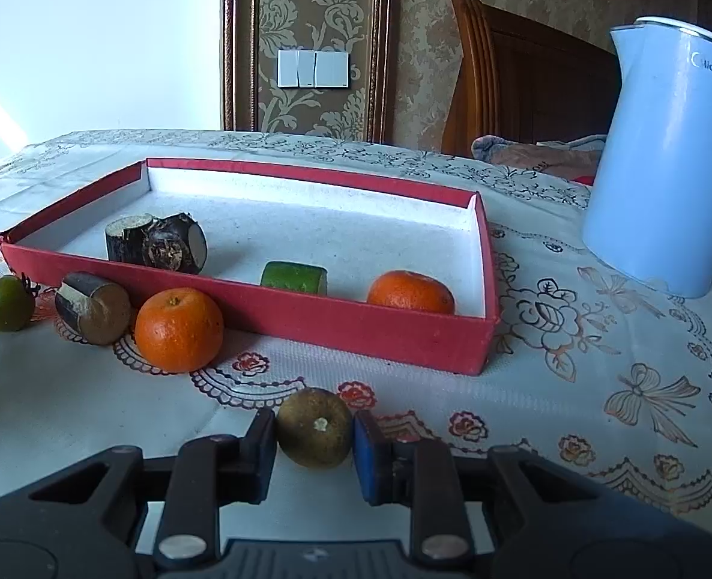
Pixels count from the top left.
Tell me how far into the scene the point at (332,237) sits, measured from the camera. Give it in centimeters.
33.0 centimeters

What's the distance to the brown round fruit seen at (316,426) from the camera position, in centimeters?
12.9 centimeters

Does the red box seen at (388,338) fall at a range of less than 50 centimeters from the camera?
yes

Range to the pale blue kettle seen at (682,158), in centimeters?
28.5 centimeters

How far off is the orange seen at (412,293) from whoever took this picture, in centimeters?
21.5 centimeters

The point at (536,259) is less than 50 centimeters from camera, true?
yes

